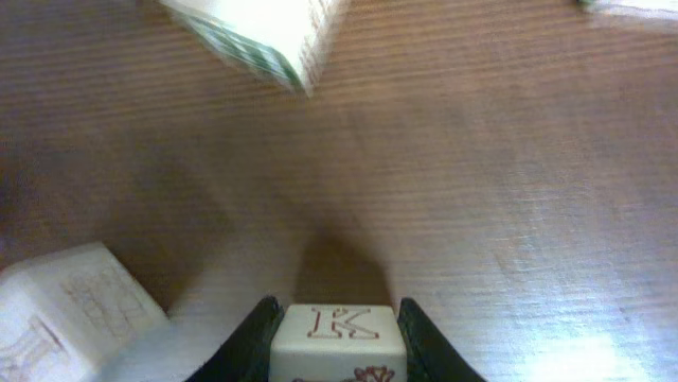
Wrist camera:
At what distance from the camera does the spot at (237, 216) appear in m?
Answer: 0.108 metres.
distance camera the spot at (54, 249)
Give it in m.
Answer: 0.113 metres.
what is distance of the spot at (489, 227) to the camera
Give it in m.
Answer: 0.103 metres.
Next, the distance between the spot at (489, 227) and the spot at (456, 66). Give it in m.
Answer: 0.049 metres.
How far from the camera would you say the spot at (322, 214) is in m?
Answer: 0.106 metres.
How far is the spot at (494, 120) from where the picture was taken in m?
Answer: 0.102 metres.
What's the range from the camera to the spot at (297, 292) in m?
Answer: 0.108 metres.
